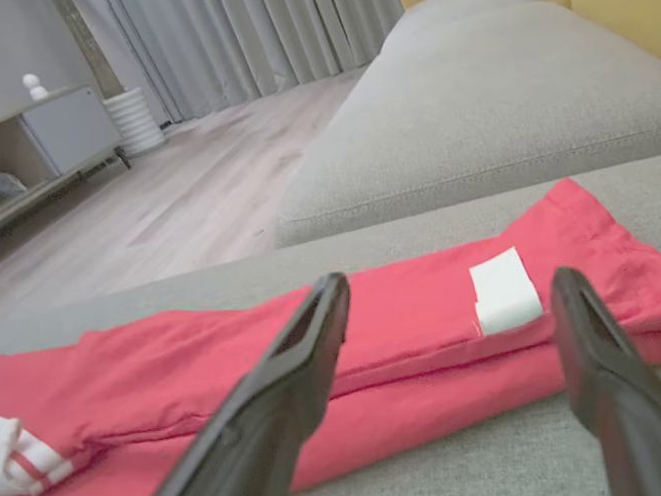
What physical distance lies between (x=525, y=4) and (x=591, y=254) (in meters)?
1.356

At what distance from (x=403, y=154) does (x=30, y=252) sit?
2.151 meters

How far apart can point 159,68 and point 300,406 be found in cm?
422.7

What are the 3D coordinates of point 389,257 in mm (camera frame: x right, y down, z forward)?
(40, 7, 340)

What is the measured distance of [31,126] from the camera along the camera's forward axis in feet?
8.489

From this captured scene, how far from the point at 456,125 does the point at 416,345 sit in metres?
0.445

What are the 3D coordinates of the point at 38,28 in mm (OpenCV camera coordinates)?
(-1634, -1253, 3214)

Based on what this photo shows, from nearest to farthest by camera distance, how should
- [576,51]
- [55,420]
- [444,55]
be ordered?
[55,420] → [576,51] → [444,55]

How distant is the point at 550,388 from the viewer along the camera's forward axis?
0.176m

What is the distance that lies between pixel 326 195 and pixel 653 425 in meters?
0.547

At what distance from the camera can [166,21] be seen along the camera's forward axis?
147.29 inches

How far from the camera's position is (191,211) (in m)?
1.988

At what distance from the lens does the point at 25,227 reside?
2754 mm

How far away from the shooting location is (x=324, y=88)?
332.3 centimetres

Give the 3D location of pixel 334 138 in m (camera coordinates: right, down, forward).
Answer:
(0.007, -0.162, 0.752)

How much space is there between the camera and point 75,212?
268.8cm

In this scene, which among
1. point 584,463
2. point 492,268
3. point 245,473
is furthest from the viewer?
point 492,268

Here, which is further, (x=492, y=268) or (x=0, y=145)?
(x=0, y=145)

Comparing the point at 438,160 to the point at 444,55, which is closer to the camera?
the point at 438,160

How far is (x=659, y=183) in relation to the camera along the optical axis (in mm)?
292

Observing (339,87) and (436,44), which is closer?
(436,44)

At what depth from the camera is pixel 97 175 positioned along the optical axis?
331.6 centimetres

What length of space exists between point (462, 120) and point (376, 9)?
3152 millimetres
